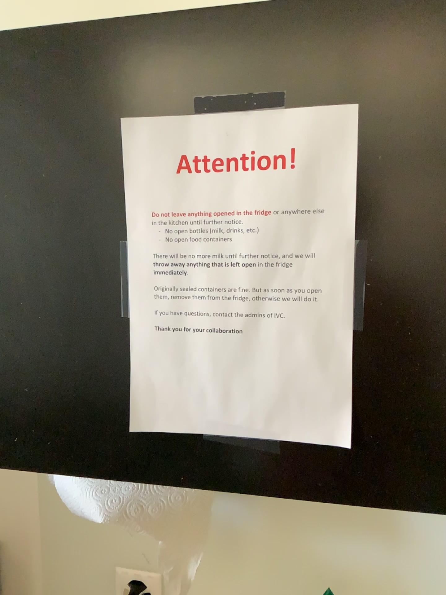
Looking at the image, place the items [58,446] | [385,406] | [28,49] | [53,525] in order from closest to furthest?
1. [385,406]
2. [28,49]
3. [58,446]
4. [53,525]

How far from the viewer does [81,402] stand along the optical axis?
0.50m

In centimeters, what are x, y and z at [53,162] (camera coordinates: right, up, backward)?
(-16, 12, -48)

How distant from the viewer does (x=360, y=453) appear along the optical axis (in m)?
0.45

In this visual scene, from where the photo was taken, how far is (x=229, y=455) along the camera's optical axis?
478 millimetres

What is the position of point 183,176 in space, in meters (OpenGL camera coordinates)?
(-0.04, 0.10, -0.45)

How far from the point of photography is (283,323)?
45 centimetres

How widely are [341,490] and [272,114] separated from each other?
346 mm

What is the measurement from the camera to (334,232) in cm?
43

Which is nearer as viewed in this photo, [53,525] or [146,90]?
[146,90]

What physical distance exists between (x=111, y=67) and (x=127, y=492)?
1.78ft

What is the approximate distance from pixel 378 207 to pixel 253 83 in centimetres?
15

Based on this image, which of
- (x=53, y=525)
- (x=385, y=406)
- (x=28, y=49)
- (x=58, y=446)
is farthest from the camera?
(x=53, y=525)

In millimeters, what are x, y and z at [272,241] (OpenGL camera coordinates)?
(45, 44, -445)

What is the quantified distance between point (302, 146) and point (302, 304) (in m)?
0.14

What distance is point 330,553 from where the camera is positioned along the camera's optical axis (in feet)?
2.70

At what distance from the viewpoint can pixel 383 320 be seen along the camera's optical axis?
43 centimetres

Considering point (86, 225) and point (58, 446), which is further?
point (58, 446)

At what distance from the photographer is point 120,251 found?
47 cm

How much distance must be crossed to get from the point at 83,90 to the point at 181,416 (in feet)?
1.06

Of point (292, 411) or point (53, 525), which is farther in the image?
point (53, 525)

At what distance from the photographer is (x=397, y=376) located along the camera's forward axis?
1.42 feet

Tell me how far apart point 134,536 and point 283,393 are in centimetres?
56
